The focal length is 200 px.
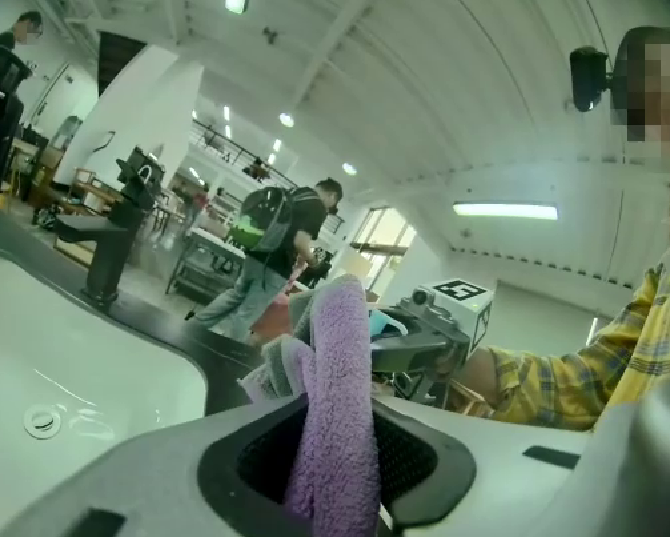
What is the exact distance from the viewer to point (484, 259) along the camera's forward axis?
3405 mm

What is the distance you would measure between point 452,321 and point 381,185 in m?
3.367

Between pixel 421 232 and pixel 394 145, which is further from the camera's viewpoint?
pixel 421 232

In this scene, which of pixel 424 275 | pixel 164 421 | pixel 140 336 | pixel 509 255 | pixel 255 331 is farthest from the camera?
pixel 424 275

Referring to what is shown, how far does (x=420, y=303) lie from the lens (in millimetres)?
235

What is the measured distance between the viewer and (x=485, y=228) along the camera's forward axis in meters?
2.809

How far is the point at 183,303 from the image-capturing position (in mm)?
1862

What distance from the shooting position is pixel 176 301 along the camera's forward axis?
179.8 cm

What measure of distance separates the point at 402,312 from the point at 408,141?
2.750 meters

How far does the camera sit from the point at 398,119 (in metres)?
2.033

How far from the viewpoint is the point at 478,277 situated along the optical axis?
11.077ft

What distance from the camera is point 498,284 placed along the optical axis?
313.0 cm

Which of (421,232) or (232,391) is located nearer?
(232,391)

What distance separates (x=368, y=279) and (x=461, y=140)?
437.1cm

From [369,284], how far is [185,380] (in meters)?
5.724

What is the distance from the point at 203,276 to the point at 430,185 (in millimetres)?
3181

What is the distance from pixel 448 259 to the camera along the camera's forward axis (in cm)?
407.7

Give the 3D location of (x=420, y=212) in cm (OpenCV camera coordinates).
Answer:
(153.1, -103.1, 350.1)

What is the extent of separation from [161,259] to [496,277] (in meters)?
5.102

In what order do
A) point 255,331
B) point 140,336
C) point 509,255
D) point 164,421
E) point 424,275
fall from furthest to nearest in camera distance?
point 424,275 → point 509,255 → point 255,331 → point 140,336 → point 164,421

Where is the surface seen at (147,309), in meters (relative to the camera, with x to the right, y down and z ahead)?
(-0.331, 0.063, 0.270)

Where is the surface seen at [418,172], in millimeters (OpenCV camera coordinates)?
(1192, -1391, 2699)
